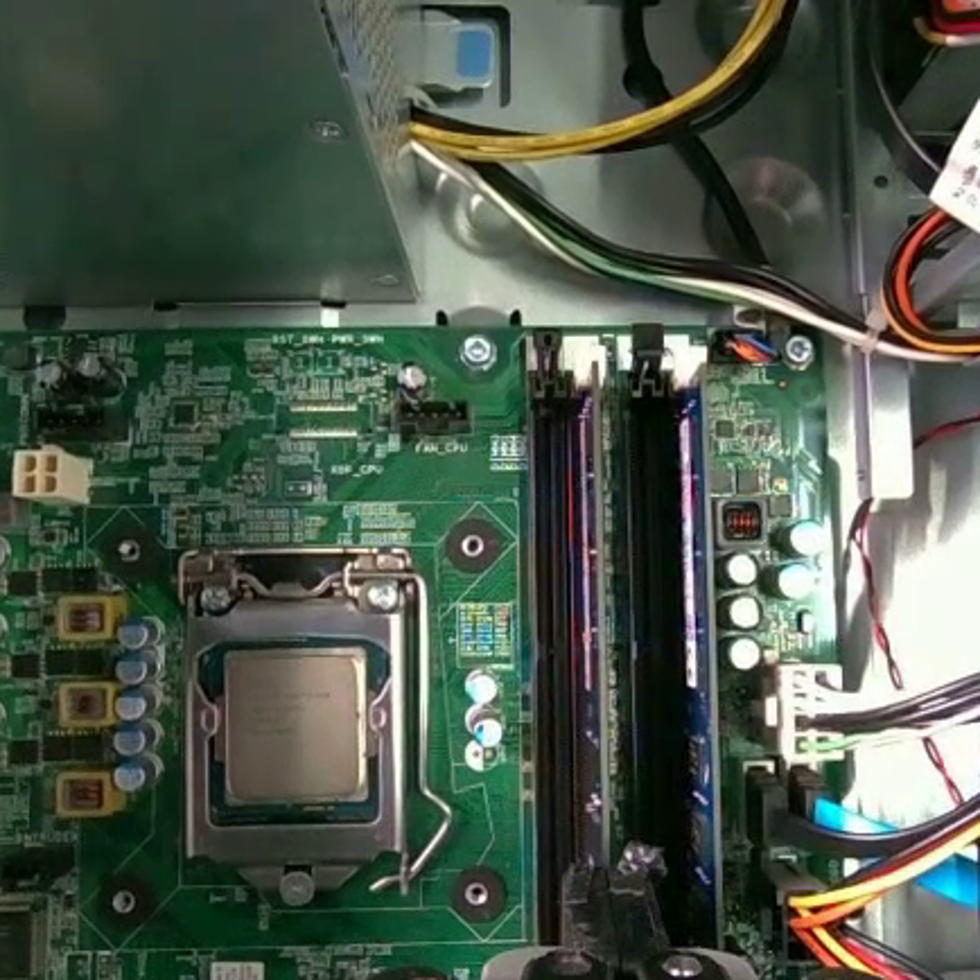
Looking at the picture, what's the actual width of the processor socket at [296, 705]?
A: 13 millimetres
B: 29 millimetres
C: 19 millimetres
B
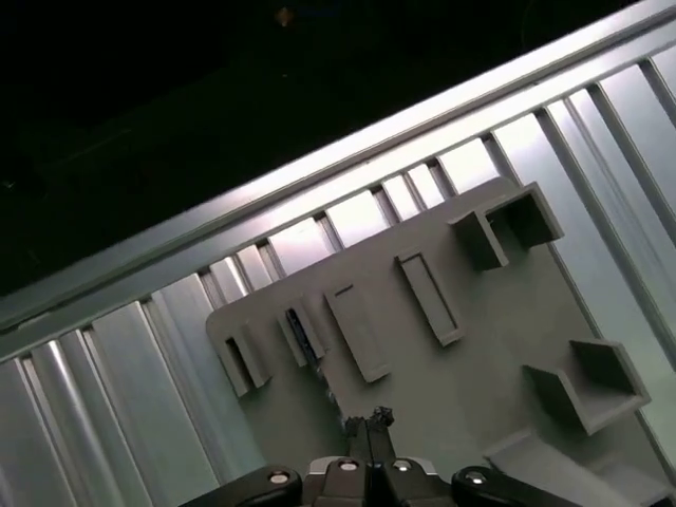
Looking at the picture, what's the actual width of the grey holder block at [595, 388]?
A: 32 millimetres
B: 52 millimetres
B
